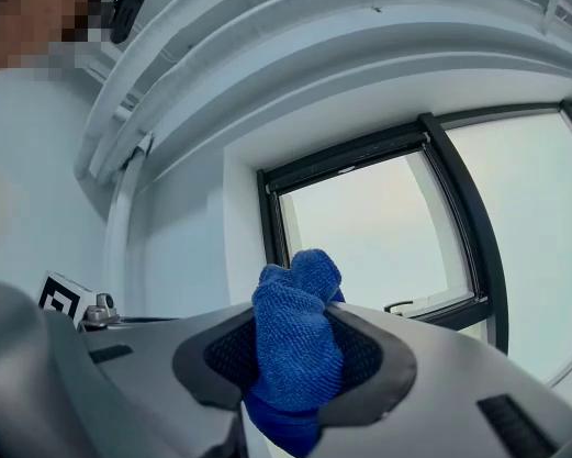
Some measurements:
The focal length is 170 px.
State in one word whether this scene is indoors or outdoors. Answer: Indoors
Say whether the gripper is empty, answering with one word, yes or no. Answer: No
How much farther from the viewer is the point at [232, 213] than the blue cloth near [296, 342] in centimeters? Answer in JSON. Answer: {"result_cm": 55.7}
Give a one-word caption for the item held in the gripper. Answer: Cloth
